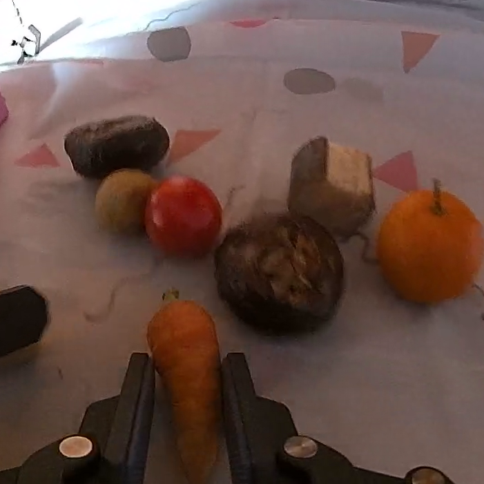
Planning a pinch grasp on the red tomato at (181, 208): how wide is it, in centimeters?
2.8 cm
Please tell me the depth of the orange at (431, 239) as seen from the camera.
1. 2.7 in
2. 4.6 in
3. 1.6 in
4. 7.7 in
2
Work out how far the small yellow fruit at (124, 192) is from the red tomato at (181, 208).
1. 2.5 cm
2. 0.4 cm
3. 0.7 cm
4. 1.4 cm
1
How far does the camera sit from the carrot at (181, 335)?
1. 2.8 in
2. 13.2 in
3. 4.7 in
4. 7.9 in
3
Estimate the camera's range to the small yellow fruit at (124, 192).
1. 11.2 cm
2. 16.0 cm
2
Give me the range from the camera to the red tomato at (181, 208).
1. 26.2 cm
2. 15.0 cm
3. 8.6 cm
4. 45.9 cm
2
